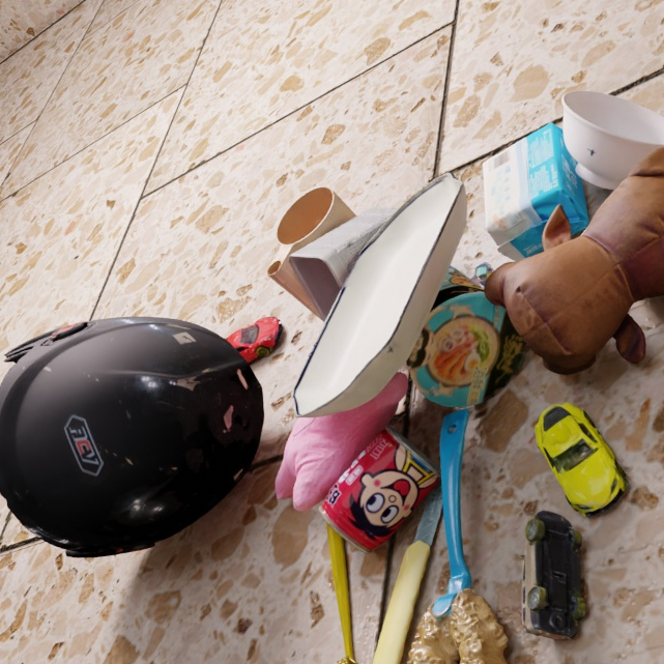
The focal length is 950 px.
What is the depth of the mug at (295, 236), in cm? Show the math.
Edges: (327, 187), (292, 296)
Actual size: about 12.7 cm
Size in pixels = sqrt((327 - 292)^2 + (296 - 187)^2) = 114 px
Distance from the camera = focal length * actual size / size in pixels = 950 * 12.7 / 114 = 105.8 cm
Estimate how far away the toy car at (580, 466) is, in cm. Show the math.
Edges: (551, 405), (607, 507)
Actual size: about 9.0 cm
Size in pixels = sqrt((607 - 551)^2 + (507 - 405)^2) = 116 px
Distance from the camera = focal length * actual size / size in pixels = 950 * 9.0 / 116 = 73.7 cm
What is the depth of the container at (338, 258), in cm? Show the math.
Edges: (393, 208), (321, 318)
Actual size: about 13.7 cm
Size in pixels = sqrt((393 - 321)^2 + (318 - 208)^2) = 131 px
Distance from the camera = focal length * actual size / size in pixels = 950 * 13.7 / 131 = 99.4 cm
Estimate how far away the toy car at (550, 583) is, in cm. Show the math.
Edges: (554, 512), (553, 638)
Actual size: about 9.1 cm
Size in pixels = sqrt((554 - 553)^2 + (638 - 512)^2) = 126 px
Distance from the camera = focal length * actual size / size in pixels = 950 * 9.1 / 126 = 68.6 cm
